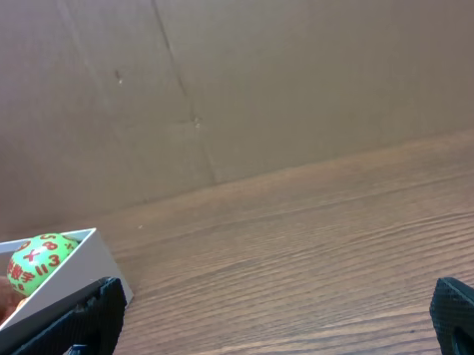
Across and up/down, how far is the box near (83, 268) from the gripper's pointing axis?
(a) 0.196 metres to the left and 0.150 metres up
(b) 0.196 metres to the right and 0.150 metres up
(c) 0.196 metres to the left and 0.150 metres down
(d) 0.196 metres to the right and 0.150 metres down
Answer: (c)
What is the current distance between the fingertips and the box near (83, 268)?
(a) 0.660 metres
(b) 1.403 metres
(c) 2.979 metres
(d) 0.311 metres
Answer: (d)
